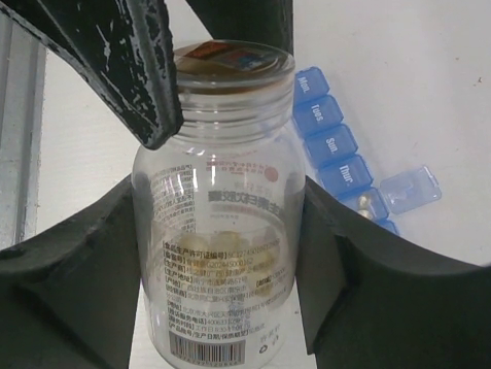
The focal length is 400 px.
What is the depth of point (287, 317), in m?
0.129
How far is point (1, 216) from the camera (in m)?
0.350
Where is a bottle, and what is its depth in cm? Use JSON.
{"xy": [218, 244], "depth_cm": 10.3}
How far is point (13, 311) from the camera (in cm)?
5.2
